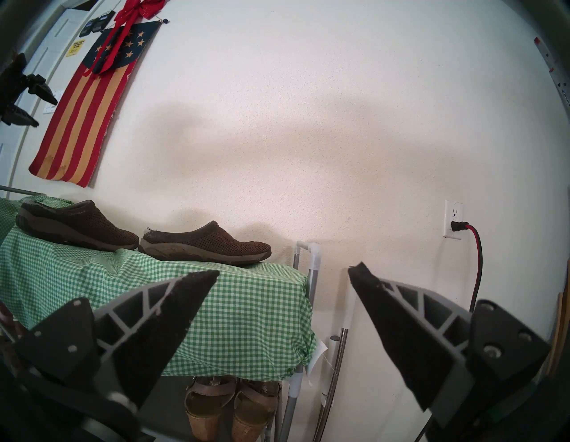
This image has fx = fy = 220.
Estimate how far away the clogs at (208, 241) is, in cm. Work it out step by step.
Actual size ≈ 25.2 cm
Endpoints: (142, 237), (270, 246)
Size in the image = √((270 − 142)² + (246 − 237)²) = 128 px
Distance from the camera = focal length × actual size ÷ size in the image = 220 × 25.2 ÷ 128 = 43.3 cm
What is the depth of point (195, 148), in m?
0.628
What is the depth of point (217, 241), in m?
0.414
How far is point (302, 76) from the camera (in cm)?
66.1
